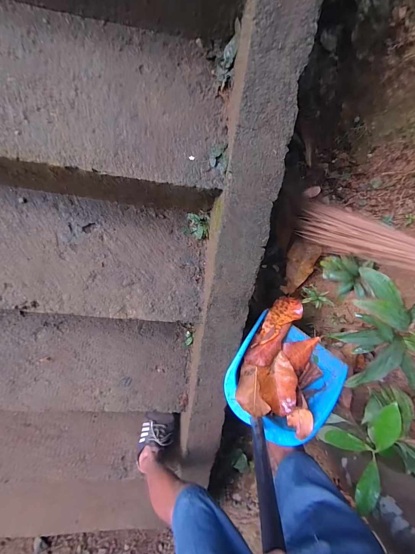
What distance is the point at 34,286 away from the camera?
2.143 ft

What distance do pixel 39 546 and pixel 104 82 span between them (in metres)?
1.747

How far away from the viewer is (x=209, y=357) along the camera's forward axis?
0.747 m

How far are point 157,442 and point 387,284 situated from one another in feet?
2.857

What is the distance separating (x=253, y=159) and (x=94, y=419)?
992 mm

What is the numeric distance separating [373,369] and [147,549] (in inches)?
59.77

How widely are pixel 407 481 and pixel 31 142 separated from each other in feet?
3.596

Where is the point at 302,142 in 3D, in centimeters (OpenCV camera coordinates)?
(30.6, -43.3, 87.6)

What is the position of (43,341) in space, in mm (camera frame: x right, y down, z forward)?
(-486, 191, 809)

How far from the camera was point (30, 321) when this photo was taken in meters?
0.806

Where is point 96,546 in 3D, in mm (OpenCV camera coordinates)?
(-500, 1212, 1227)

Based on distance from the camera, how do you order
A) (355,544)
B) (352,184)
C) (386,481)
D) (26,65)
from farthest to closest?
(352,184)
(386,481)
(26,65)
(355,544)

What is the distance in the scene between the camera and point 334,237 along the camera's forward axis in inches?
24.74

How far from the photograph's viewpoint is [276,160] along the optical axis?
53.3 cm

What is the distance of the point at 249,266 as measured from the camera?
63.0 centimetres

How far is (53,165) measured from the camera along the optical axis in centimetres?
52.0

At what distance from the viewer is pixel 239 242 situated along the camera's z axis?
0.602 m

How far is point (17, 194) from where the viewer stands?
2.146 feet

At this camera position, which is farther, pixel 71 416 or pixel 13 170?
pixel 71 416

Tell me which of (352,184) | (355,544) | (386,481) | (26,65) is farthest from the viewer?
(352,184)

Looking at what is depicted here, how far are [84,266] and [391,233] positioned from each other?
2.183ft

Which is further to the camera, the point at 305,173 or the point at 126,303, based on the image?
the point at 305,173

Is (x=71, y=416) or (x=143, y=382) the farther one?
(x=71, y=416)
